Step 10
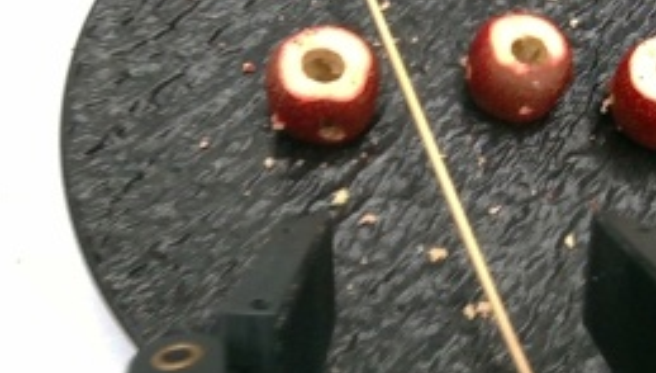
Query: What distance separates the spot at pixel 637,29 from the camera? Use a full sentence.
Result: Judging by eye, the spot at pixel 637,29 is 163 millimetres from the camera.
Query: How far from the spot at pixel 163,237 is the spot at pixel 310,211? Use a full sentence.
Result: The segment joining the spot at pixel 310,211 and the spot at pixel 163,237 has a length of 36 millimetres.
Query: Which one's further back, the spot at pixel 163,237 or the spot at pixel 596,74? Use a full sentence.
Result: Given the spot at pixel 163,237 and the spot at pixel 596,74, the farther one from the lens is the spot at pixel 596,74.
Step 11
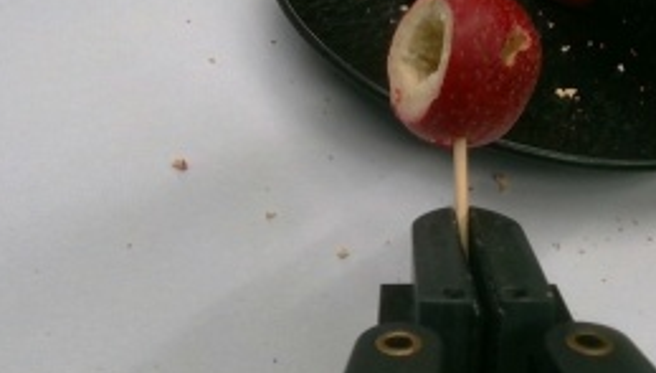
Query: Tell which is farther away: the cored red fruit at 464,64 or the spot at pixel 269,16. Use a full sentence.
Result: Between the cored red fruit at 464,64 and the spot at pixel 269,16, the more distant from the lens is the spot at pixel 269,16.
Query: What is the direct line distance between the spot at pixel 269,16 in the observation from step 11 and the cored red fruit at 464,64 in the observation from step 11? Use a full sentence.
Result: Going straight from the spot at pixel 269,16 in the observation from step 11 to the cored red fruit at 464,64 in the observation from step 11 covers 142 millimetres.
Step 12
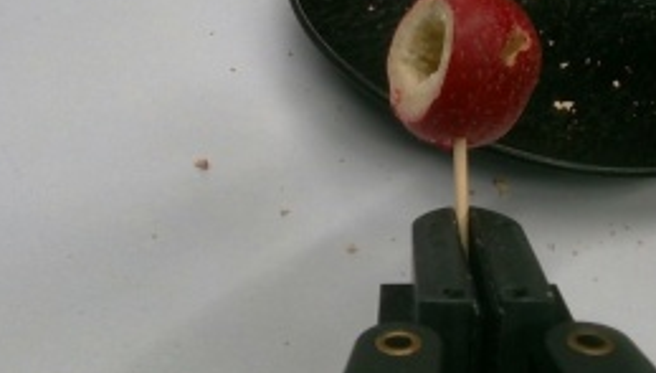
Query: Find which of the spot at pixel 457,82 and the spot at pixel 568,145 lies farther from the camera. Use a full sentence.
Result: Between the spot at pixel 457,82 and the spot at pixel 568,145, the more distant from the lens is the spot at pixel 568,145.
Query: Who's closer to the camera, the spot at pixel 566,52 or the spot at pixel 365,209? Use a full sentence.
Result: Of the spot at pixel 566,52 and the spot at pixel 365,209, the one in front from the camera's view is the spot at pixel 365,209.
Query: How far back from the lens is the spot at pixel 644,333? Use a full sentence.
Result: The spot at pixel 644,333 appears at a camera distance of 145 millimetres.
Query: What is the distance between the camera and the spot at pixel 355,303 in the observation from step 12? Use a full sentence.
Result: The range from the camera to the spot at pixel 355,303 in the observation from step 12 is 151 millimetres.
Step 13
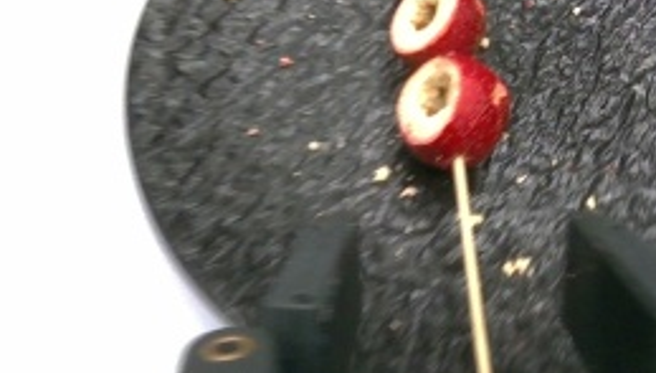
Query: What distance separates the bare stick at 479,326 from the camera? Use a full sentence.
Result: Measured from the camera, the bare stick at 479,326 is 130 millimetres away.
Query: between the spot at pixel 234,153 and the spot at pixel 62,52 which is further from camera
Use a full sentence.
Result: From the camera's viewpoint, the farther of the spot at pixel 234,153 and the spot at pixel 62,52 is the spot at pixel 62,52.
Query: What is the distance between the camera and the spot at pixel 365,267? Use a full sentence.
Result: The spot at pixel 365,267 sits 143 millimetres from the camera.
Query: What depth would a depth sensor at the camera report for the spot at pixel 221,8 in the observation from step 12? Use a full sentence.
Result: The spot at pixel 221,8 in the observation from step 12 is at a depth of 238 millimetres.
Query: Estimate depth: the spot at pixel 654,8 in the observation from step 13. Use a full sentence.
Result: The spot at pixel 654,8 in the observation from step 13 sits 179 millimetres from the camera.
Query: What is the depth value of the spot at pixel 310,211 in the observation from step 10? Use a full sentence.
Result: Seen from the camera, the spot at pixel 310,211 in the observation from step 10 lies at a depth of 145 millimetres.
